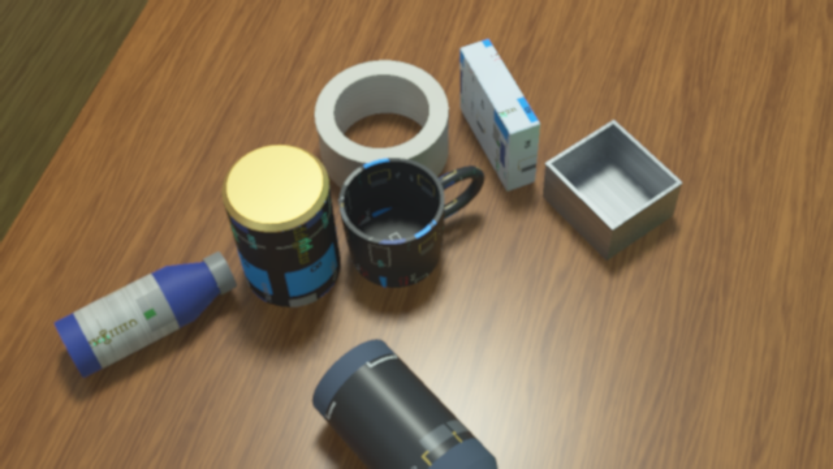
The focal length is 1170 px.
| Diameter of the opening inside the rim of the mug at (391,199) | 7.1 centimeters |
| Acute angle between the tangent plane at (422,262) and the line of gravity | 4° |
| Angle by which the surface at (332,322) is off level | 0° |
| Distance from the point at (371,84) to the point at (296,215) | 19.8 centimeters |
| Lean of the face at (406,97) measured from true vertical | 0° |
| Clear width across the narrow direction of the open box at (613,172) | 6.4 centimeters |
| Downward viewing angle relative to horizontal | 56° |
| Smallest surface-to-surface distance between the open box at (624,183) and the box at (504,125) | 1.4 centimeters |
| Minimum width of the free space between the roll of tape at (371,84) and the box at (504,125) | 2.1 centimeters |
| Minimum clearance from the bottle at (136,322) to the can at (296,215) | 0.9 centimeters |
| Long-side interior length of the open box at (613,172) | 7.2 centimeters |
